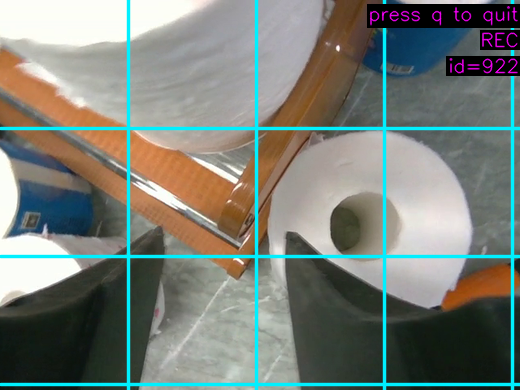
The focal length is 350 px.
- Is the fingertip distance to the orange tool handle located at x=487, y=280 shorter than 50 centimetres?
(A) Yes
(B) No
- A
